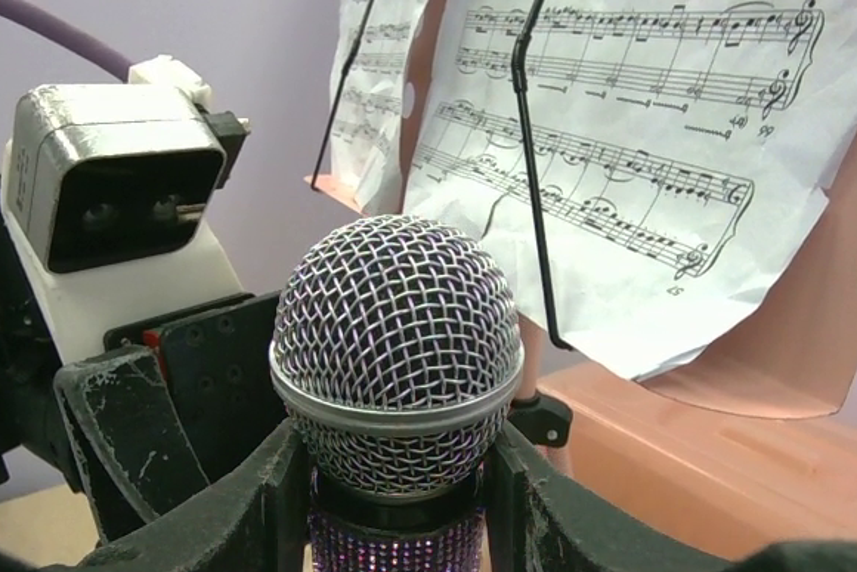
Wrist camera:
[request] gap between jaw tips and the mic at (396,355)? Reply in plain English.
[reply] Measured at the fingertips, my distance to the mic is 1.7 inches.
